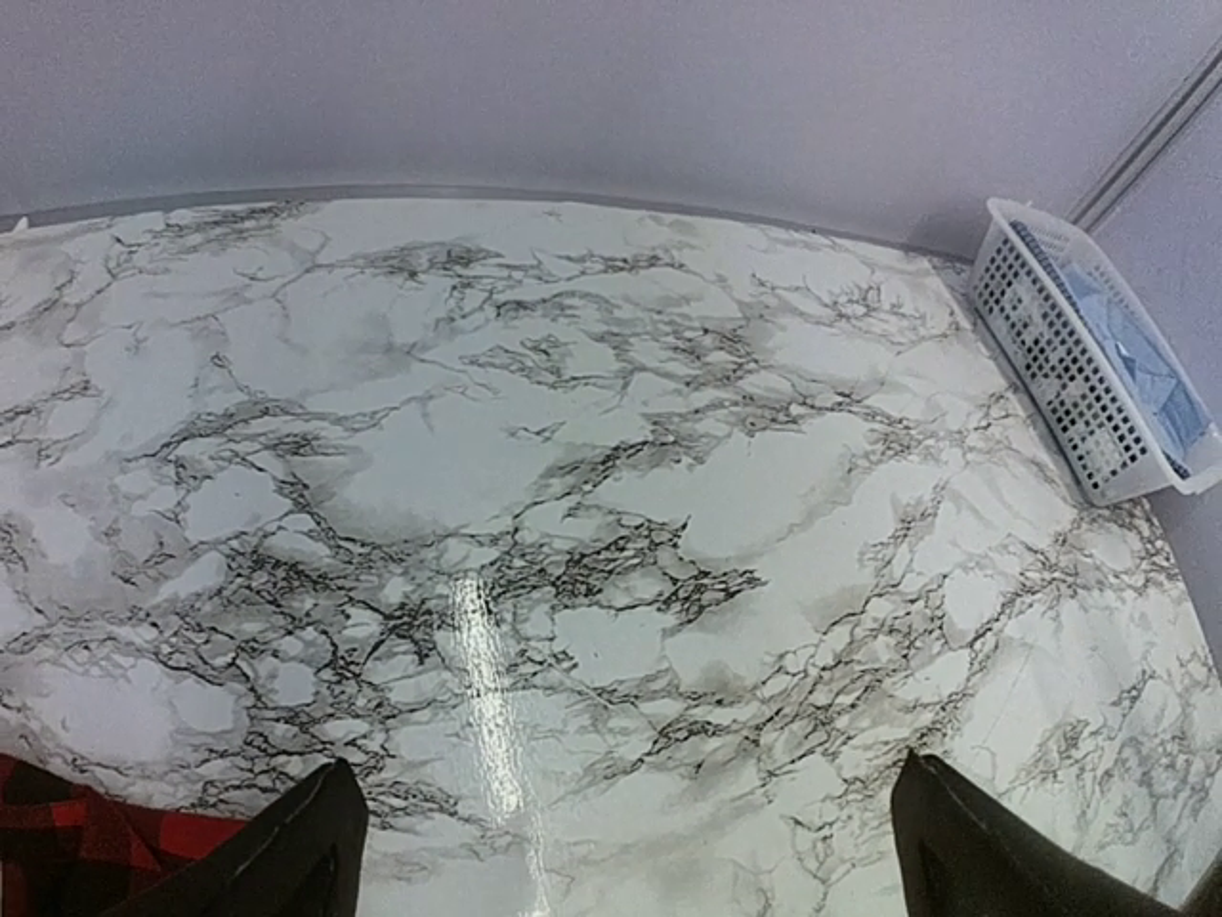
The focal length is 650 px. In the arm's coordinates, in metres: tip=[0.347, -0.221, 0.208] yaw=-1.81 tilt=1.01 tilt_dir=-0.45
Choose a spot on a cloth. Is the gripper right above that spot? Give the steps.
Cloth: pixel (117, 851)
Where the gripper would land: (491, 815)
Gap right in the picture ~ -0.153 m
Gap up in the picture ~ -0.040 m
Picture right, in the arm's axes = (cos(yaw), sin(yaw)) = (cos(-1.81), sin(-1.81)) = (-0.237, -0.972)
Picture up, in the arm's axes = (-sin(yaw), cos(yaw)) = (0.972, -0.237)
Move = gap right * picture right + gap up * picture up = -0.153 * (-0.237, -0.972) + (-0.040) * (0.972, -0.237) = (-0.003, 0.158) m
Goal = tip + move = (0.347, -0.221) + (-0.003, 0.158) = (0.344, -0.063) m
Distance to move = sqrt((-0.003)**2 + 0.158**2) = 0.158 m
Lined up (within 0.02 m)? 0.158 >= 0.02, so no
